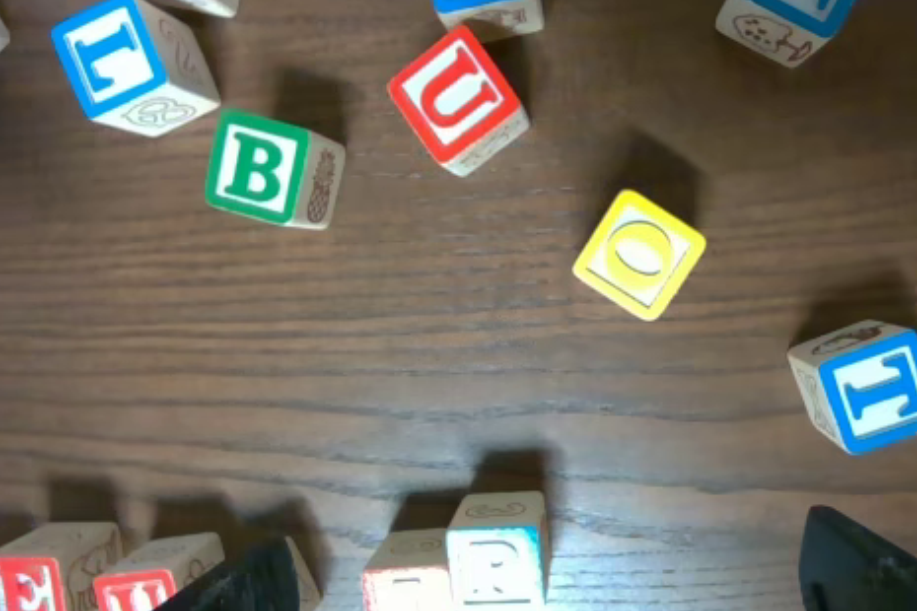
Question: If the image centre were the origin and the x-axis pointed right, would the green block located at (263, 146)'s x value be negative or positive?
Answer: negative

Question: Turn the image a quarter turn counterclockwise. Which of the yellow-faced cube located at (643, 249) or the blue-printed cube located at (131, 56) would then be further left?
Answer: the blue-printed cube

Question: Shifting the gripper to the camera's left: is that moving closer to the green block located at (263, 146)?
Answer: yes

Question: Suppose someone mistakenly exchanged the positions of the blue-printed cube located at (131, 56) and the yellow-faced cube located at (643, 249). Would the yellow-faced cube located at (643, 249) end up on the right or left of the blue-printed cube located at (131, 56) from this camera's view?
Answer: left

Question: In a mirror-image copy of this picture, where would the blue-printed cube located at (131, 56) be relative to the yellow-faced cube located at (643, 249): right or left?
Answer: right

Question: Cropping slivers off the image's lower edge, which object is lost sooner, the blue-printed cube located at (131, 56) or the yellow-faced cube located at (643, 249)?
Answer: the yellow-faced cube

